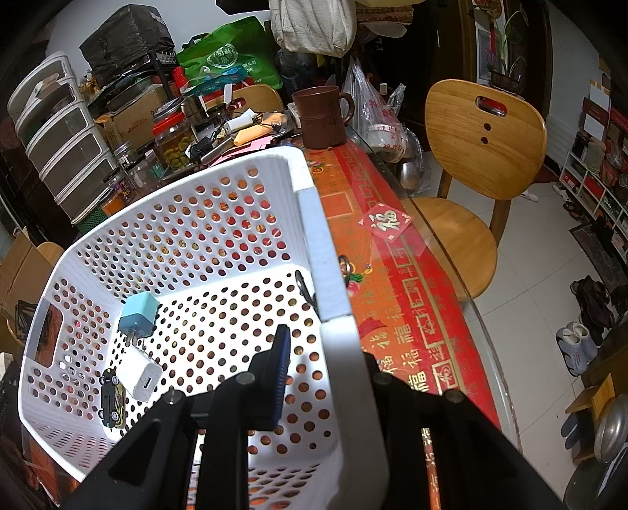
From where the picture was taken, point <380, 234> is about 26.0 cm away.
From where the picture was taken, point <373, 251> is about 24.7 cm away.
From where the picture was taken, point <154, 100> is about 62.2 cm away.
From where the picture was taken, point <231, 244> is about 22.3 cm away.
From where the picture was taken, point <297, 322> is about 20.3 cm away.
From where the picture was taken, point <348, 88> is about 57.6 cm away.
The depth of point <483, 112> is 46.5 cm.
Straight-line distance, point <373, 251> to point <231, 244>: 14.4 cm.
